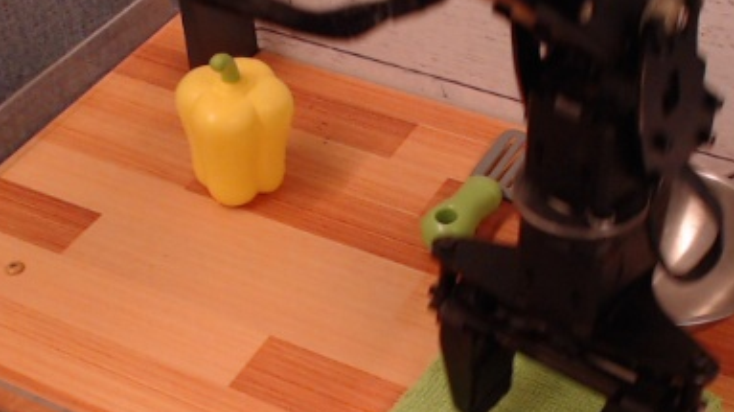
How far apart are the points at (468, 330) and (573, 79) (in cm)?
10.1
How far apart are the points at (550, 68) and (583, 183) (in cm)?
3.7
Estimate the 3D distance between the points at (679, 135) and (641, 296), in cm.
6.7
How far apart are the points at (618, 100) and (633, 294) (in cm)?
8.1
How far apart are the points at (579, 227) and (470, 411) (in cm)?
11.0
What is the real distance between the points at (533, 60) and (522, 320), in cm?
9.8
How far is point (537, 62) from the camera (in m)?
0.328
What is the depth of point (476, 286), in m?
0.392
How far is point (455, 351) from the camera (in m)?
0.399
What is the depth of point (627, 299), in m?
0.372
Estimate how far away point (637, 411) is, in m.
0.359
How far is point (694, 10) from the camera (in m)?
0.294
